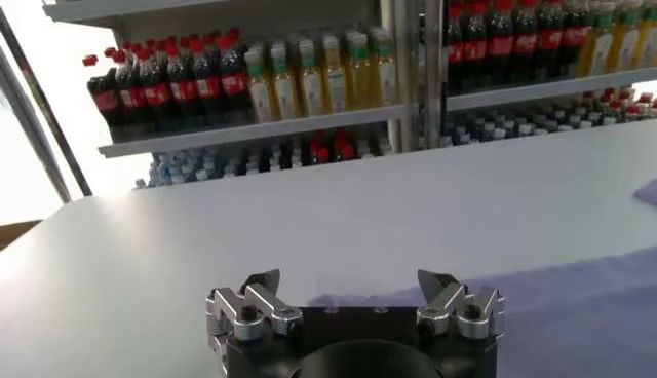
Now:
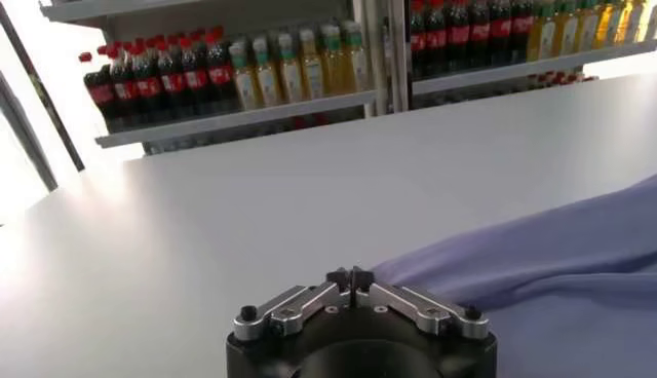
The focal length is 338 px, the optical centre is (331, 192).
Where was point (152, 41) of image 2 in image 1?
[163, 44]
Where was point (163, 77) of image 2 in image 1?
[172, 84]
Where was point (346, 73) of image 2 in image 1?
[372, 85]
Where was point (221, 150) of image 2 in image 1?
[226, 188]
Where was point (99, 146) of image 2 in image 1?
[102, 155]
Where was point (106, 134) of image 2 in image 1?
[110, 143]
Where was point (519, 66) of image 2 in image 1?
[567, 82]
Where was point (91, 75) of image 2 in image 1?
[96, 80]
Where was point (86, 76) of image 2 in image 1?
[90, 81]
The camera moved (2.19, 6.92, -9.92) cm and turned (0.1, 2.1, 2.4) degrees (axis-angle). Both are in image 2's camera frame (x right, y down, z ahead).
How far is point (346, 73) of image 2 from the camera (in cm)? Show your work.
In image 1: (372, 85)
Lens distortion: small
Corrected for the turn = (372, 85) rotated by (-0.1, -2.1, -2.4) degrees = (355, 85)
Disparity in y = 85 - 73 = 12 px
Pixels from centre = 85 - 192 = -107 px
Depth = (focal length · move down - pixels from centre · move ahead) / disparity = (338 · 6.92 - (-107) · (-9.92)) / 12 = (2338.96 - 1061.44) / 12 = 1277.52 / 12 = 106.5 cm
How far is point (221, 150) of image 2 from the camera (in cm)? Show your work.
In image 1: (226, 188)
Lens distortion: small
Corrected for the turn = (226, 188) rotated by (-0.1, -2.1, -2.4) degrees = (212, 193)
Disparity in y = 193 - 150 = 43 px
Pixels from centre = 193 - 192 = 1 px
Depth = (focal length · move down - pixels from centre · move ahead) / disparity = (338 · 6.92 - 1 · (-9.92)) / 43 = (2338.96 - (-9.92)) / 43 = 2348.88 / 43 = 54.6 cm
